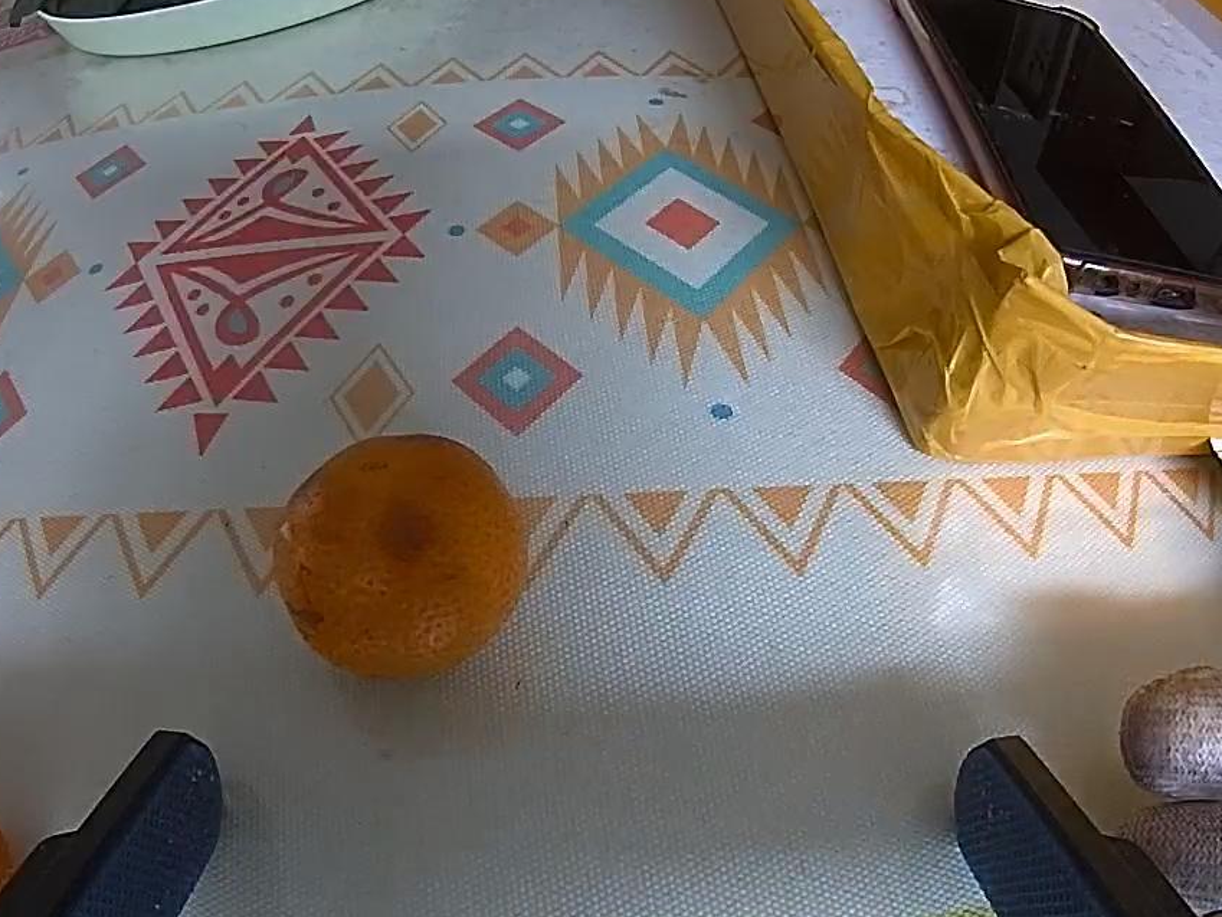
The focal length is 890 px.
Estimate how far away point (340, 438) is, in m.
0.15
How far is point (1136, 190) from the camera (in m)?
0.18
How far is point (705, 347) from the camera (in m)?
0.16
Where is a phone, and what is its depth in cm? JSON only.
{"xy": [1068, 133], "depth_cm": 19.1}
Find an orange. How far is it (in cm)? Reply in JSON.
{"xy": [396, 549], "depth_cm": 10.1}
